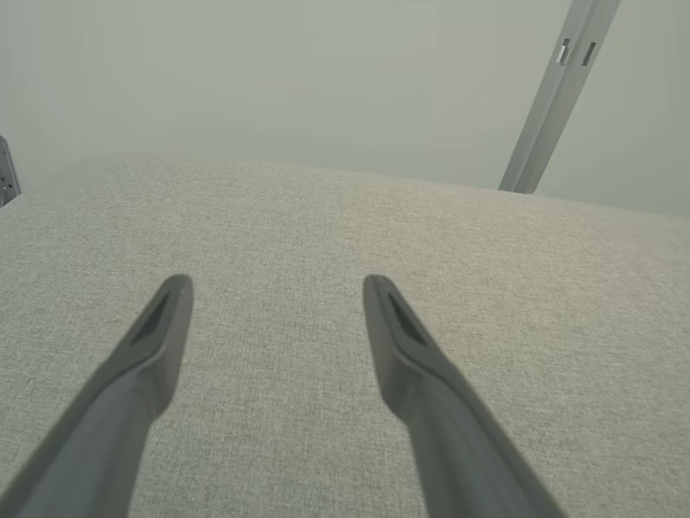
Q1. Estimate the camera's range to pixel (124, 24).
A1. It's roughly 64.3 cm from the lens.

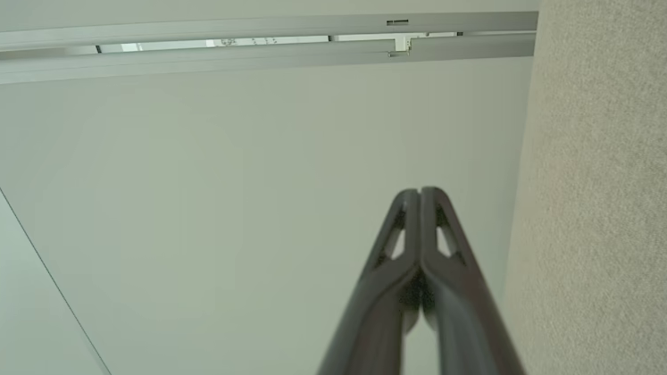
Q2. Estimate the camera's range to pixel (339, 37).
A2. It's roughly 69.0 cm from the lens.

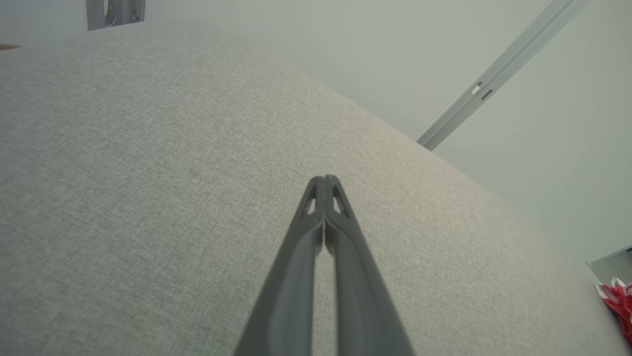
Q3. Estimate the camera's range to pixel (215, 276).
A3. It's roughly 15.1 cm from the lens.

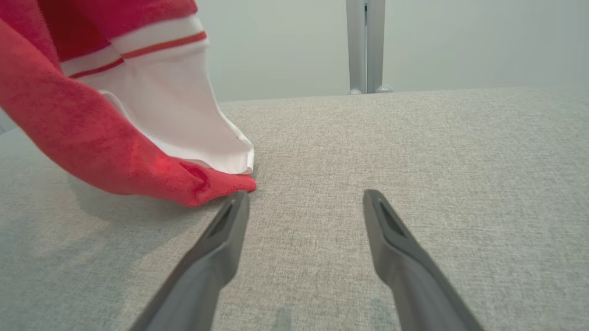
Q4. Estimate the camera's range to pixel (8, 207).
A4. It's roughly 26.2 cm from the lens.

